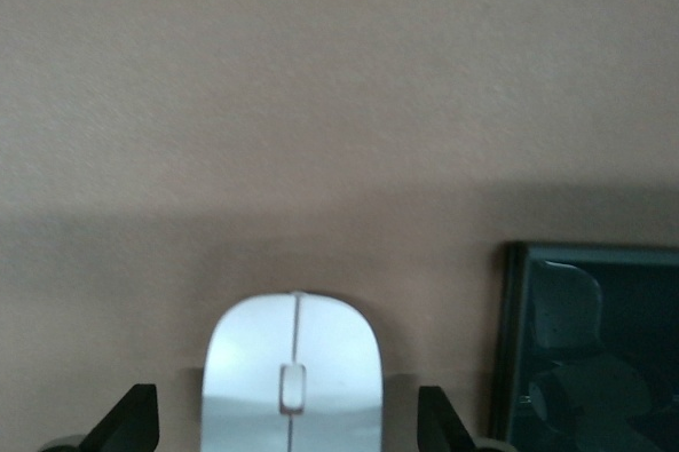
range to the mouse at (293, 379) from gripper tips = 39 mm
